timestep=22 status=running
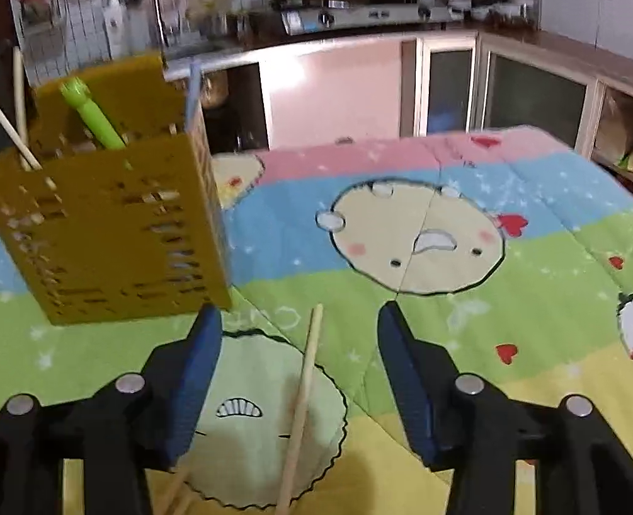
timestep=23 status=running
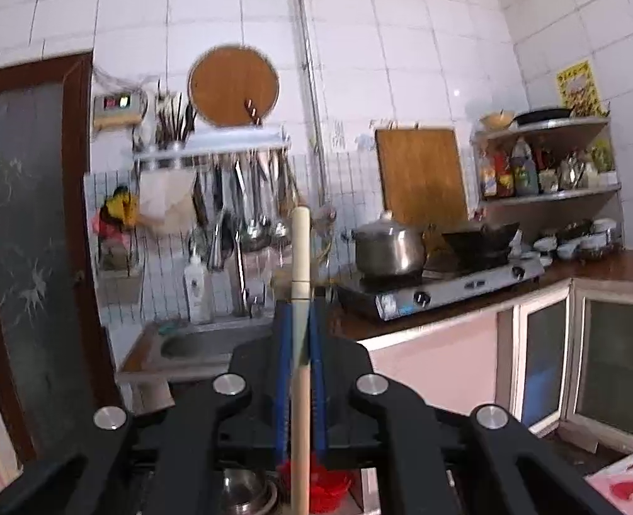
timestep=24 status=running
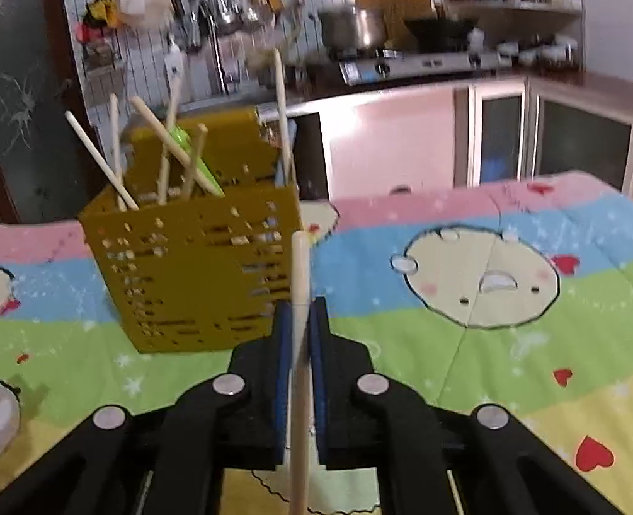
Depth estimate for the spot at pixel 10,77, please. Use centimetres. 112 centimeters
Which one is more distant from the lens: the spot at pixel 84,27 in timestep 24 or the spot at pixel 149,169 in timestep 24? the spot at pixel 84,27 in timestep 24
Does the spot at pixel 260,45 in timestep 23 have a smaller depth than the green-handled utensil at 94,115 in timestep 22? no
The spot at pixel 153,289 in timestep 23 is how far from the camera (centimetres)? 139 centimeters
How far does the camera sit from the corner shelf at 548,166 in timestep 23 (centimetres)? 160 centimeters
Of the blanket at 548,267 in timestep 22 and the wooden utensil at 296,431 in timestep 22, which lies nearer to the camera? the wooden utensil
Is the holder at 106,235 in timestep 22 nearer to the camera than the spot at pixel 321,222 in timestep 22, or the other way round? the holder at 106,235 in timestep 22
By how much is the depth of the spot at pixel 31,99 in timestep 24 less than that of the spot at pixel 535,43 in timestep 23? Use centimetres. 51 centimeters
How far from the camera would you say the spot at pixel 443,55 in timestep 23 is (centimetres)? 172 centimeters
